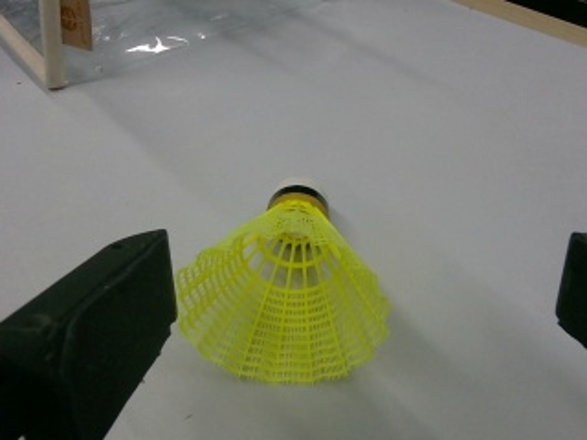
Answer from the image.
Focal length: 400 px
Question: Distance, pixel x=8, y=125 to pixel x=481, y=143 (centimetres)? Round it. Reply in plain English.
Answer: It's about 27 cm.

Question: Pixel x=77, y=217 closer than 10 cm to the lens?
Answer: no

Question: What's the distance from my viewpoint to pixel x=235, y=367 (centimetres)? Round it. Reply in plain English.
Answer: Roughly 14 cm from the viewpoint.

Question: does the camera sit more than 10 cm from pixel x=8, y=125
Answer: yes

Question: Camera distance of pixel x=292, y=409 (centimetres)? Round it. Reply in plain English.
Answer: Pixel x=292, y=409 sits about 13 cm away.

Question: farther from camera: pixel x=481, y=143 or pixel x=158, y=396? Reply in plain English.
Answer: The more distant is pixel x=481, y=143.

Question: Let me know the depth of pixel x=376, y=142. In centimetres, please. Round it. Reply in plain English.
Answer: 22 cm.

